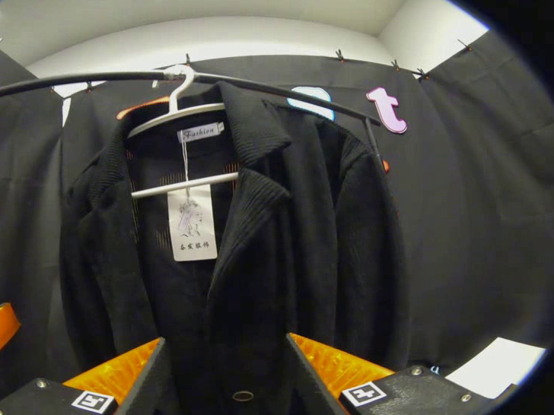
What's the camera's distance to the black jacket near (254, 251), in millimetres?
195
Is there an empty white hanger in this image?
nope
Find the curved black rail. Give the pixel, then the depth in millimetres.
(71, 77), 188 millimetres
